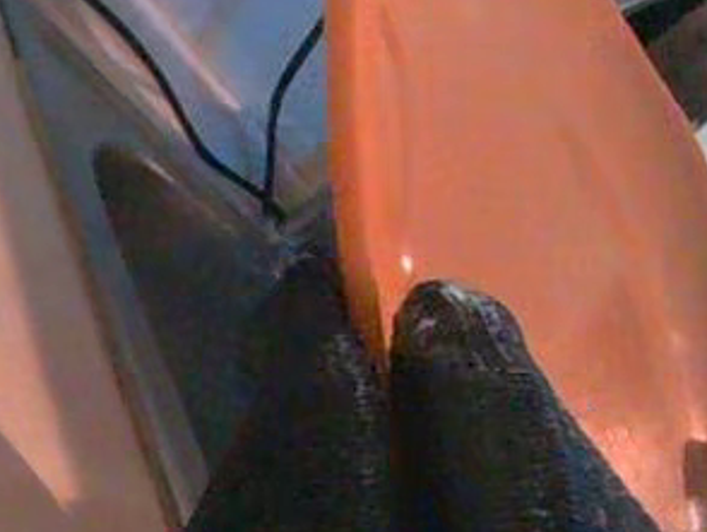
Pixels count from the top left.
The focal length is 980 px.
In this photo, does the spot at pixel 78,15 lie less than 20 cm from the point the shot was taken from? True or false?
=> False
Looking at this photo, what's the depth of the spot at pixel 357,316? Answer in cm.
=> Maybe 8.5 cm.
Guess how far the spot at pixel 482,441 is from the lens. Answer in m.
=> About 0.072 m from the camera.
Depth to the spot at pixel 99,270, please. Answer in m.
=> Somewhere near 0.291 m.
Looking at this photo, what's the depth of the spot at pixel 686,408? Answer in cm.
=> It's roughly 26.8 cm from the lens.
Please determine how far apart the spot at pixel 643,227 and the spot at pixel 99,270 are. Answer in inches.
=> About 6.2 in.
